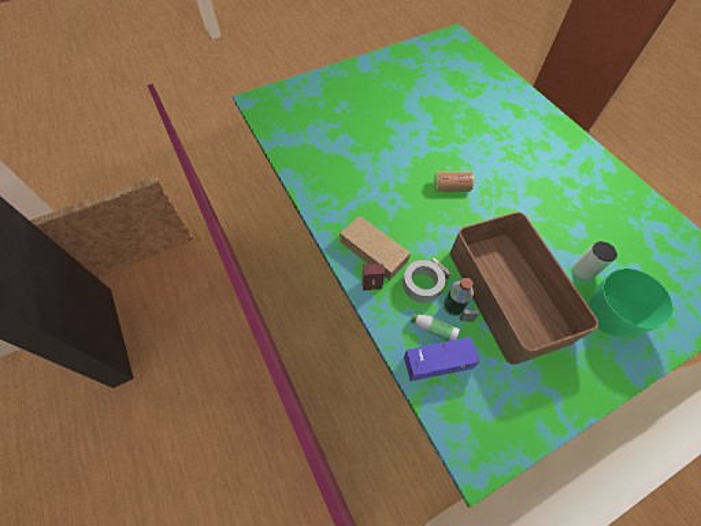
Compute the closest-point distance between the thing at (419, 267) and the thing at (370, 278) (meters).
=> 0.06
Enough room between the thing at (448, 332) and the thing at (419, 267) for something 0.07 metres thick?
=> No
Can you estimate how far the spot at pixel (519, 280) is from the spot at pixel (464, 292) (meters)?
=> 0.26
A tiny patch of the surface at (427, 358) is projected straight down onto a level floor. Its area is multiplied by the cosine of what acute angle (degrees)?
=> 0
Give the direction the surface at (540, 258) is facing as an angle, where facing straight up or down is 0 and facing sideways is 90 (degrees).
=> 90
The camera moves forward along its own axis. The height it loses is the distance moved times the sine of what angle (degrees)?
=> 60
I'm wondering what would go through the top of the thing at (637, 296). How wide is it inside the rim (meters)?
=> 0.17
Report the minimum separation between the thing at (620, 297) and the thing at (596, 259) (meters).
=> 0.03
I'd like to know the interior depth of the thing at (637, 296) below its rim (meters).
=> 0.12
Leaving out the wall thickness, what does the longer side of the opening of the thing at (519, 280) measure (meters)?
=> 0.37
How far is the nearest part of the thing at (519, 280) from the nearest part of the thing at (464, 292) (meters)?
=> 0.03
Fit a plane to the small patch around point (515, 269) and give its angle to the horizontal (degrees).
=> 0
